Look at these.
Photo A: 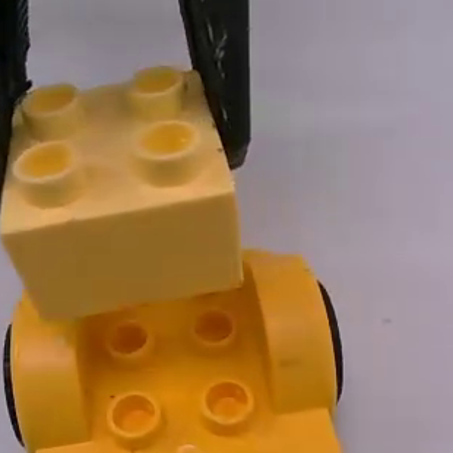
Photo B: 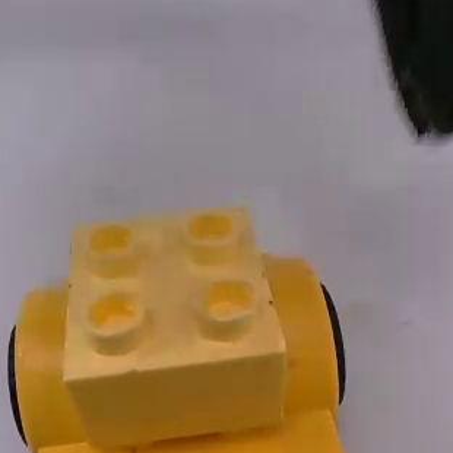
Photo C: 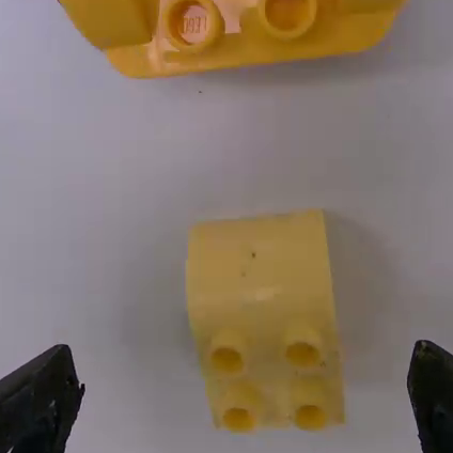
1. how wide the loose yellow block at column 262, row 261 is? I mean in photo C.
2.7cm.
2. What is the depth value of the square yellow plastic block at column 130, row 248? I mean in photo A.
8.2cm.
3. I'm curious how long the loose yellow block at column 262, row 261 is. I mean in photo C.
4.5cm.
